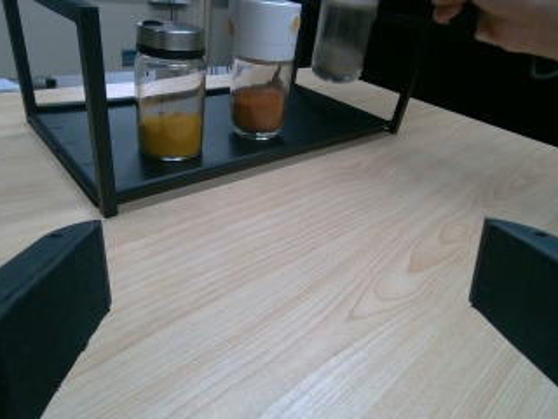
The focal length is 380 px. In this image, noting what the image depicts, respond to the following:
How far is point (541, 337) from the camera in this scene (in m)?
0.09

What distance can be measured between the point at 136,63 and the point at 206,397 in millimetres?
289

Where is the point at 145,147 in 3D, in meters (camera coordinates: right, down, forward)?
(-0.135, -0.063, 0.375)

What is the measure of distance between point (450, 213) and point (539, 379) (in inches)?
7.57

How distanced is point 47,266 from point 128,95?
536 millimetres

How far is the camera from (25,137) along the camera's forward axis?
0.39 meters

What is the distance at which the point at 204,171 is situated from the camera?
36.5cm

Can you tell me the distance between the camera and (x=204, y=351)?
0.683 ft

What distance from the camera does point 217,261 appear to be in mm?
274

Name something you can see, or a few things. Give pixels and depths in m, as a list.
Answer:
- held jar (346,41): 0.450 m

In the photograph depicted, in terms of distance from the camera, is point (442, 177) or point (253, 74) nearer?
point (253, 74)

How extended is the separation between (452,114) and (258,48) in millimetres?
504

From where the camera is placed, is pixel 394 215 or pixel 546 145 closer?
pixel 394 215

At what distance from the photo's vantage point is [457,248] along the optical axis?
0.35m

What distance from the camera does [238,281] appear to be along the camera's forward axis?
26.1 cm

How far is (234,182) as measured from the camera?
380mm

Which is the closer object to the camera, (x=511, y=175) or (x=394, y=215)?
(x=394, y=215)

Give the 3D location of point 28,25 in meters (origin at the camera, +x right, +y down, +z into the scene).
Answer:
(-0.895, -0.659, 1.280)
